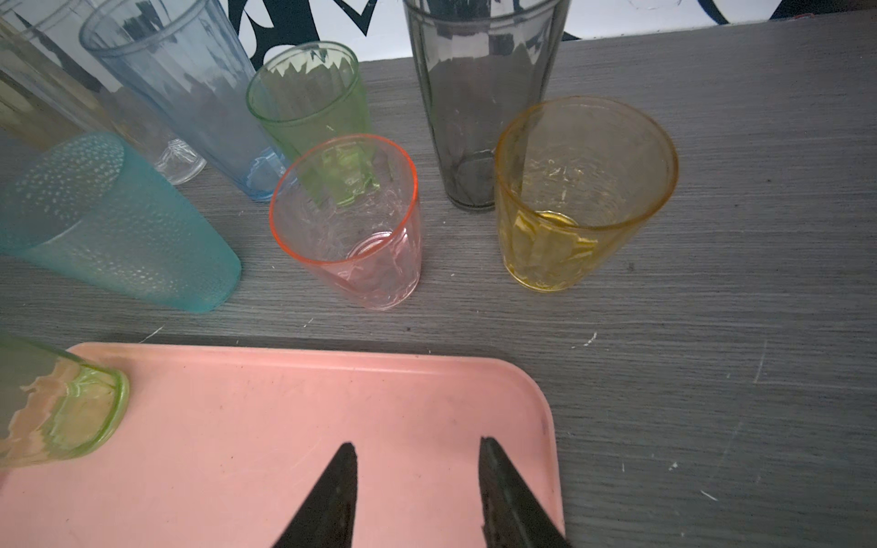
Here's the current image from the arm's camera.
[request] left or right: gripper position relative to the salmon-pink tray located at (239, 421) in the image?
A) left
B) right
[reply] B) right
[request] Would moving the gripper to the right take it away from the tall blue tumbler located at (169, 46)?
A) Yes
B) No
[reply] A) Yes
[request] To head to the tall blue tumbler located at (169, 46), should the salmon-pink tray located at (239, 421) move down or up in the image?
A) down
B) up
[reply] B) up
